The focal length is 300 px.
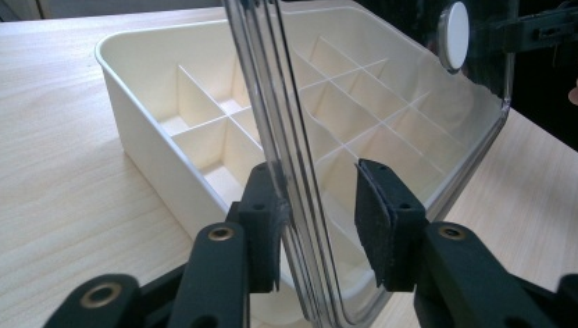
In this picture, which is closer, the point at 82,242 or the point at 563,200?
the point at 82,242

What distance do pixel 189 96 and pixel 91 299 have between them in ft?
0.641

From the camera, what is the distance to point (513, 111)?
0.487 m

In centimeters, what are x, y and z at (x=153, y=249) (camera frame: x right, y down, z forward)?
(-8.3, 5.2, 18.4)

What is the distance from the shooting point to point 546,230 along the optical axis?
12.32 inches

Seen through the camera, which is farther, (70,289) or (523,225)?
(523,225)

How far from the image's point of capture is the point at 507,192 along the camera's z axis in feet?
1.102

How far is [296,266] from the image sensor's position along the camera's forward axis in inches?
3.45

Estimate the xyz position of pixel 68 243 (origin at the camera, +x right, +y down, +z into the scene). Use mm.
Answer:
(-127, 46, 173)

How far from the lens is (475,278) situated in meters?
0.055

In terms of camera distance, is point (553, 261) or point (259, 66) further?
point (553, 261)

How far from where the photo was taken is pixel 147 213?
197 millimetres

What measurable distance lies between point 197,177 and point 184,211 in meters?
0.061

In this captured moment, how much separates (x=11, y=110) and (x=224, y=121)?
15.5 centimetres

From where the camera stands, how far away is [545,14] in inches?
9.51

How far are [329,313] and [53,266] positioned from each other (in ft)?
0.519

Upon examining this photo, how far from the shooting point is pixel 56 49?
0.873ft

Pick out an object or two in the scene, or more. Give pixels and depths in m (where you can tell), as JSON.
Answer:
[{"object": "cream box", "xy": [136, 103], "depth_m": 0.156}, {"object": "lid", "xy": [414, 89]}]
